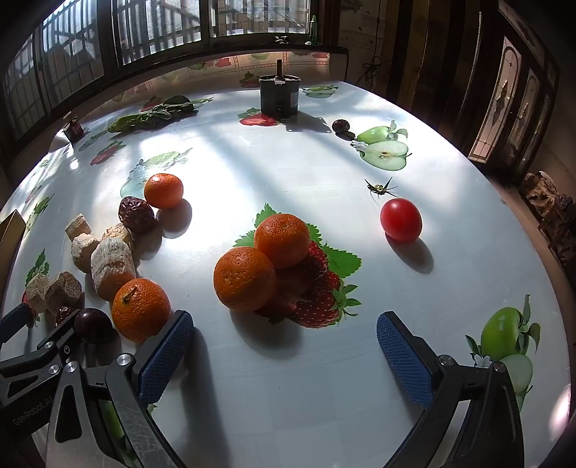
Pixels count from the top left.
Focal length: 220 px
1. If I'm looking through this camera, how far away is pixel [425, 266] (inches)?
Somewhere near 5.2in.
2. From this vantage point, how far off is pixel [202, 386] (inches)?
Roughly 3.6in.
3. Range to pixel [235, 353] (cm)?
It's 10.2cm away.
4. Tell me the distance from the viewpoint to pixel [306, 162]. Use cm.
About 20.3cm.
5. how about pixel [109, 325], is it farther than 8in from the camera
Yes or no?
No
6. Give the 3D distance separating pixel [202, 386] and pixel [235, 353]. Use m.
0.026m or so.
